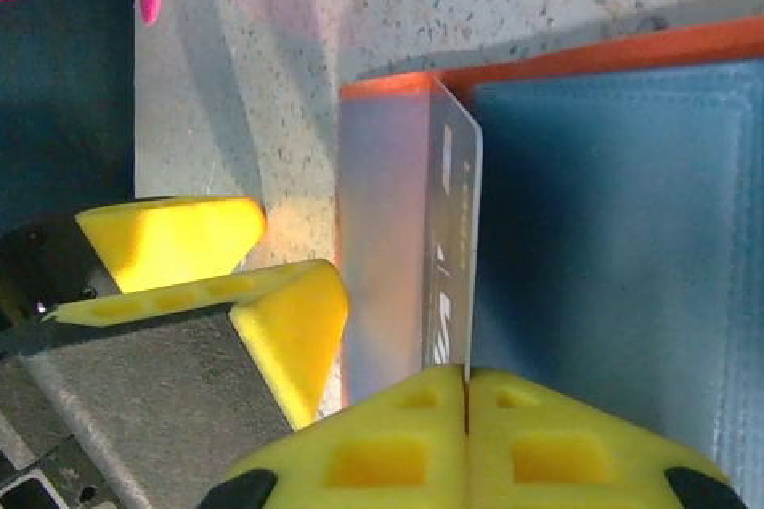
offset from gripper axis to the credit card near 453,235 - Left 0.3 centimeters, then up 1.3 centimeters
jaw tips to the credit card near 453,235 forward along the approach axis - 2.6 centimeters
